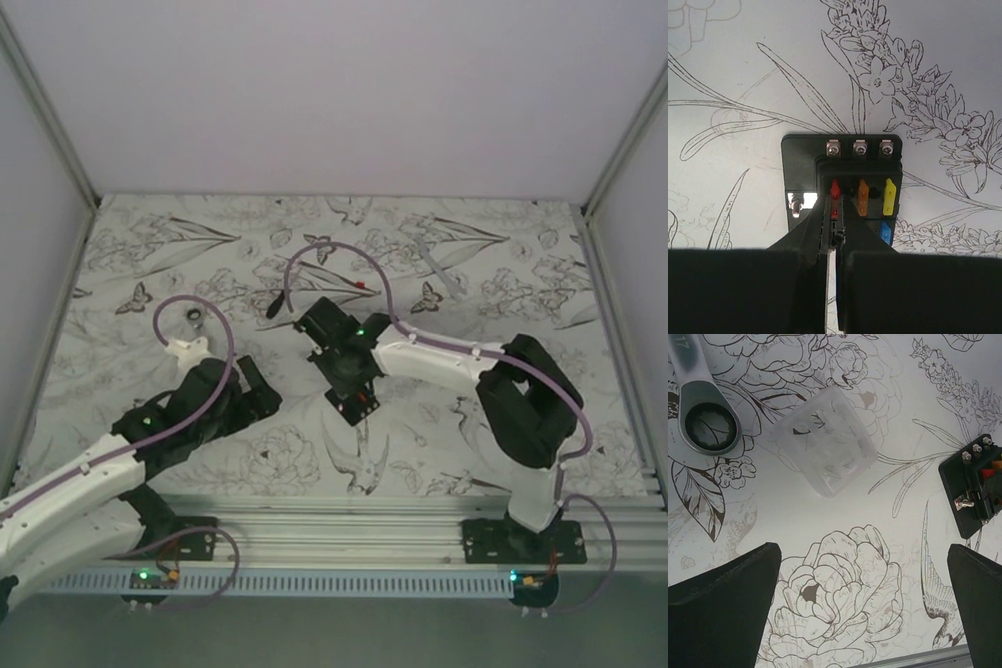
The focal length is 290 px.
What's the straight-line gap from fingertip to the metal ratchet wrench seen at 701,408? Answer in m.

About 0.116 m from the metal ratchet wrench seen at 701,408.

